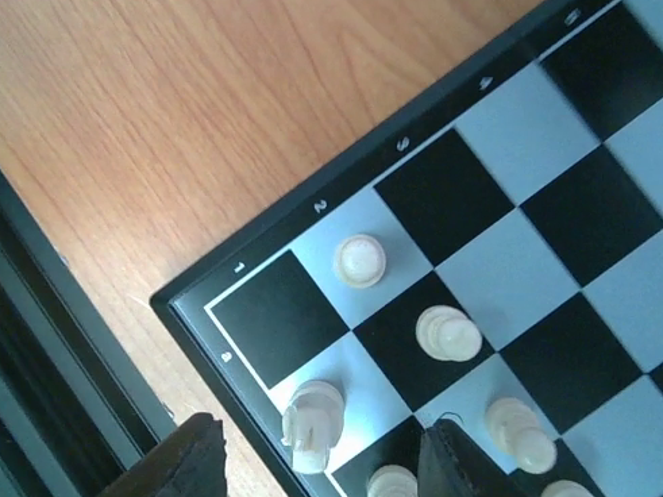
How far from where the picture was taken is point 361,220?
0.538ft

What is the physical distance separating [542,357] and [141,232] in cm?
13.7

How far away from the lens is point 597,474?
6.21 inches

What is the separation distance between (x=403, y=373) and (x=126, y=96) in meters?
0.13

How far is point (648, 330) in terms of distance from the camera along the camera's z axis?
0.16m

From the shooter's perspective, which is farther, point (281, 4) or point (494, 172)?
point (281, 4)

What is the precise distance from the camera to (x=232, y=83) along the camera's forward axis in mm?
184

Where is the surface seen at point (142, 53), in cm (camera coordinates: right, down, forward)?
(-6.6, -6.8, 18.5)

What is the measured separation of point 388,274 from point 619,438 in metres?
0.09

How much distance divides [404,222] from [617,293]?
0.07 m

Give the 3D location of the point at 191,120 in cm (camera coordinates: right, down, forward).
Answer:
(-4.9, -4.4, 18.3)

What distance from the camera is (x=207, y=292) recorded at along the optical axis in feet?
0.54

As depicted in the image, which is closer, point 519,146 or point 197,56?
point 519,146

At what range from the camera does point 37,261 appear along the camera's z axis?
0.684 feet

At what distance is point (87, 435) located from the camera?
19.9 cm

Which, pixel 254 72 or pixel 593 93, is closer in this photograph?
pixel 593 93

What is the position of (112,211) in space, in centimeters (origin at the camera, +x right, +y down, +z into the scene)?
(-7.6, -1.3, 18.3)

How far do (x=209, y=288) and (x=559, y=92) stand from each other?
124 mm

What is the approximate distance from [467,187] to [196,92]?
0.320 ft

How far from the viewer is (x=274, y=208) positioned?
16.6 centimetres

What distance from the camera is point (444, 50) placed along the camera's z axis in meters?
0.18
